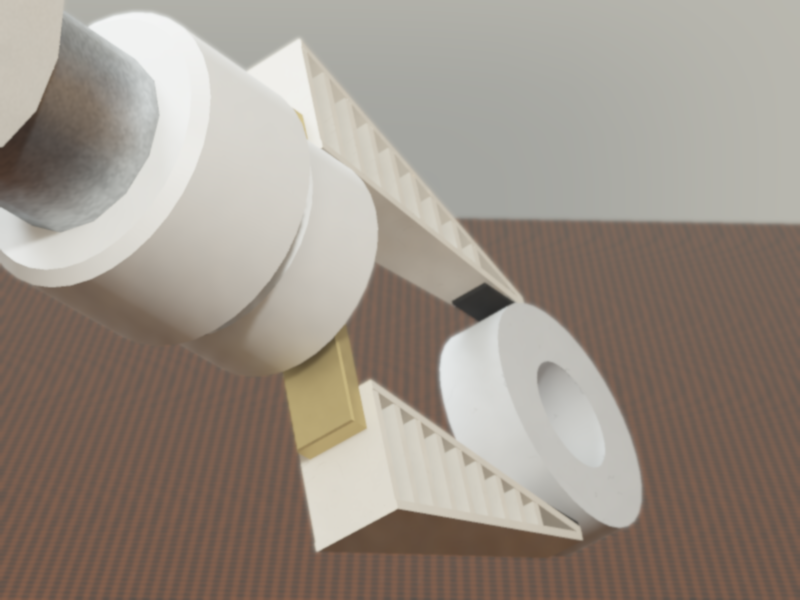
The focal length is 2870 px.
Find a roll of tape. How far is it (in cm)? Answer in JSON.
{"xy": [543, 418], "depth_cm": 76.0}
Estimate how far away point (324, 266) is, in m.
0.666
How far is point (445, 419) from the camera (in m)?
3.567
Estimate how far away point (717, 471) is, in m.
3.381
